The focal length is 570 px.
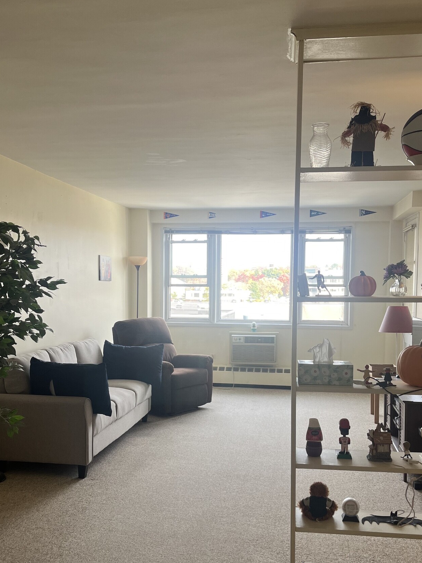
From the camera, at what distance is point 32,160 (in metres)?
4.89

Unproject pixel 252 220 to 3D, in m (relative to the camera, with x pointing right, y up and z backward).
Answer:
(0.58, 0.85, -8.04)

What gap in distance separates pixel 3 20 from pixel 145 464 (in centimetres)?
331

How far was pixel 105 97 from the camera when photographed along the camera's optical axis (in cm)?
329

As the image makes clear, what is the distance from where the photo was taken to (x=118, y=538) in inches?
124

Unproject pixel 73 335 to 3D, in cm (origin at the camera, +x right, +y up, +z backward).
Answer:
(-146, -57, -605)

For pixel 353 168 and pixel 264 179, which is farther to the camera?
pixel 264 179

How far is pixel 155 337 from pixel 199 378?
0.88m

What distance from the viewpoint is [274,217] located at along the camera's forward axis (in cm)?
796

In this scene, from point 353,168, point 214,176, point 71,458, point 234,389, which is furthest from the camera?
point 234,389

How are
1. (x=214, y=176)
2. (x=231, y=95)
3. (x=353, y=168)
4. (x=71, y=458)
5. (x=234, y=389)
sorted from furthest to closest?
(x=234, y=389) > (x=214, y=176) > (x=71, y=458) > (x=231, y=95) > (x=353, y=168)

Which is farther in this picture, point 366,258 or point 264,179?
point 366,258

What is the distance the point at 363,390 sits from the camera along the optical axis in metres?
2.30

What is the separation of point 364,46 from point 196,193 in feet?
14.3

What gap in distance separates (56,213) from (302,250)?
3639 mm

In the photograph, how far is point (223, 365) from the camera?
8.13m

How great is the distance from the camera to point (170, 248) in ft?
27.6

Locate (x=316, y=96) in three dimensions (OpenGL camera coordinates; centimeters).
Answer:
(59, 103, -326)

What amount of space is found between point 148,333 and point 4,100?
3.93 m

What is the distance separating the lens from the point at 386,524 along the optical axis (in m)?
2.40

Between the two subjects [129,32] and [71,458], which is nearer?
[129,32]

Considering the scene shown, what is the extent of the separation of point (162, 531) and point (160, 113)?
2.53m

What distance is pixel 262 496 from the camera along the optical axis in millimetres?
3829
